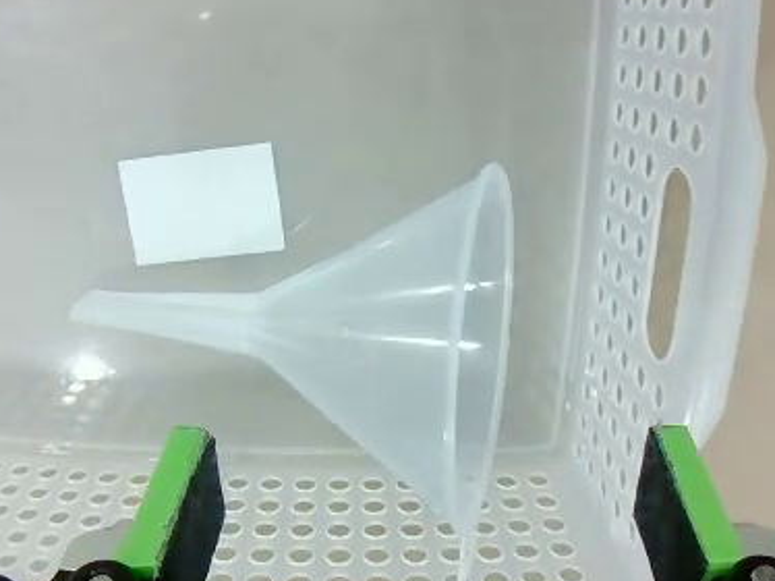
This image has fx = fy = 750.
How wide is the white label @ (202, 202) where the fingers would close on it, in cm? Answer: About 3.5 centimetres.
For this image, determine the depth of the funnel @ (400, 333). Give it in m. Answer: About 0.240 metres.
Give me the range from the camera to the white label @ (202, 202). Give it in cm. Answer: About 23.8 centimetres.
